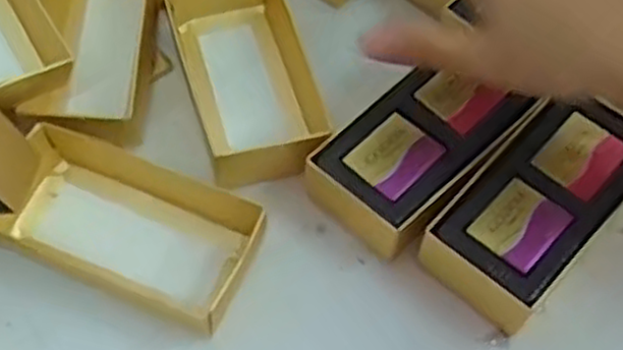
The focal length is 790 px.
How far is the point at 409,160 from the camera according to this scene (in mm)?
362

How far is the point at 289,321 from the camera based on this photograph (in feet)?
1.155

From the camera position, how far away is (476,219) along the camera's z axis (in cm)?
35.0

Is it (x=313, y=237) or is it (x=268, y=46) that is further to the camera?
(x=268, y=46)

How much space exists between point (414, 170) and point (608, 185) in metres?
0.088

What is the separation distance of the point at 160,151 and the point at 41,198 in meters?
0.062

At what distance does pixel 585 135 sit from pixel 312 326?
154 millimetres

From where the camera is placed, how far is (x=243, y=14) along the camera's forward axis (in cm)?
44.0

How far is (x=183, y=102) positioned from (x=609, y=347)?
235 mm

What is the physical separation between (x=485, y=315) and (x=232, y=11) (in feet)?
0.702

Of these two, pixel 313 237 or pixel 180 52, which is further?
pixel 180 52

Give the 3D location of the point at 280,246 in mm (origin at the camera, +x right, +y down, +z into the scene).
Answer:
(-15, 34, 372)

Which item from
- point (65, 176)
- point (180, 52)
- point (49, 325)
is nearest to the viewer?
point (49, 325)

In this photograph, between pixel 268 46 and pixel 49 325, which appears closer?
pixel 49 325

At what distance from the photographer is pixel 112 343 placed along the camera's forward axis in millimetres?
341

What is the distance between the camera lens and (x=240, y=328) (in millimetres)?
350

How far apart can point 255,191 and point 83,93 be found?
0.105 metres

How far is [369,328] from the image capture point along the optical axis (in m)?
0.351

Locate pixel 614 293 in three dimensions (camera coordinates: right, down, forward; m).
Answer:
(0.137, 0.054, 0.362)

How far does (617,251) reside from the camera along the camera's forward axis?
1.228 feet

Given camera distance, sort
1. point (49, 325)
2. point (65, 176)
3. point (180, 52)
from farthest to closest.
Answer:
point (180, 52)
point (65, 176)
point (49, 325)

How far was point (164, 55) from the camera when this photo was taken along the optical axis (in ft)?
1.393

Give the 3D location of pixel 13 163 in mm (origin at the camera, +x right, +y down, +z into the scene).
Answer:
(-124, -5, 322)
